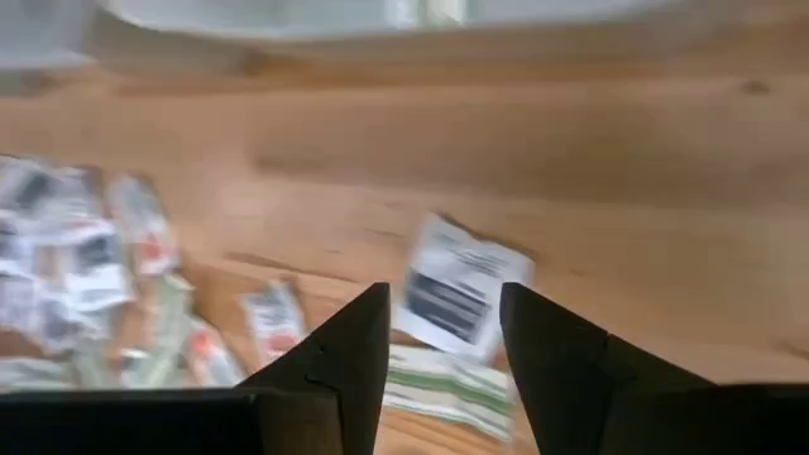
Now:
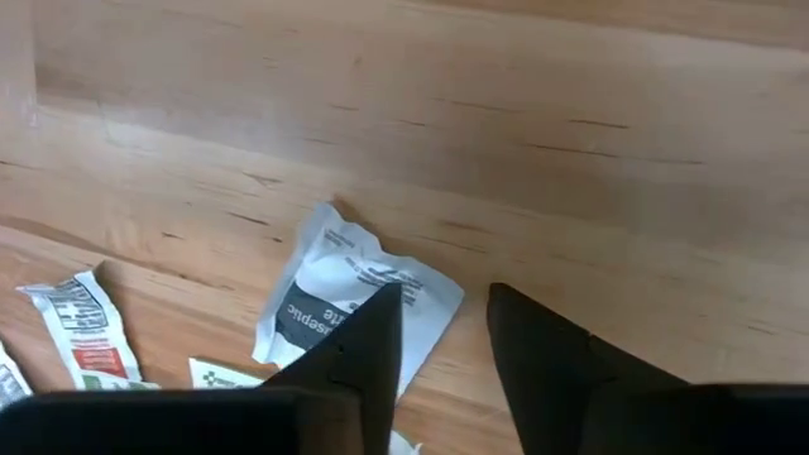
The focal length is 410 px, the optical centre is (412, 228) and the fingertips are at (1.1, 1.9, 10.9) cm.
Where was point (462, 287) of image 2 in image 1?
[532, 259]
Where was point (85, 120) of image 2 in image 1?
[283, 184]
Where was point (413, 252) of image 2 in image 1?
[496, 239]
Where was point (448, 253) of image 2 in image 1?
[518, 237]
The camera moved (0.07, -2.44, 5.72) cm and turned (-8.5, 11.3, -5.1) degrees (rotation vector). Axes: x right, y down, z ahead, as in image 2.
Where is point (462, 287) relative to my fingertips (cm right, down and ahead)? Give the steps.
Same point in image 1: (532, 259)
Lens distortion: small
Corrected for the turn = (532, 259) rotated by (8.5, -11.3, 5.1) degrees = (447, 205)
Disparity in y = 205 - 287 = -82 px
Pixels from centre = 205 - 228 = -23 px
Depth = (focal length · move down - pixels from centre · move ahead) / disparity = (410 · (-2.44) - (-23) · 5.72) / (-82) = (-1000.4 - (-131.56)) / (-82) = -868.84 / (-82) = 10.6 cm
Right of the camera = (x - centre x) · depth / focal length = (462 - 412) · 10.6 / 410 = 1.3 cm
Down from the camera = (y - centre y) · depth / focal length = (287 - 228) · 10.6 / 410 = 1.5 cm
Offset = (right, down, depth) - fingertips = (1.3, 1.5, 10.6) - (1.1, 1.9, 10.9) = (0.2, -0.4, -0.3) cm
If I closed now, would that point be between the fingertips? yes
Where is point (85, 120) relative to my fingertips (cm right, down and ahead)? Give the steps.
Same point in image 1: (283, 184)
Lens distortion: small
Corrected for the turn = (283, 184) rotated by (8.5, -11.3, 5.1) degrees = (189, 97)
Disparity in x = 189 - 85 = 104 px
Pixels from centre = 189 - 412 = -223 px
Depth = (focal length · move right - pixels from centre · move ahead) / disparity = (410 · 0.07 - (-223) · 5.72) / 104 = (28.7 - (-1275.56)) / 104 = 1304.26 / 104 = 12.5 cm
Right of the camera ≈ -10.1 cm
Down from the camera ≈ -3.4 cm
Offset = (right, down, depth) - fingertips = (-10.1, -3.4, 12.5) - (1.1, 1.9, 10.9) = (-11.2, -5.3, 1.6) cm
If I closed now, would that point be between the fingertips? no
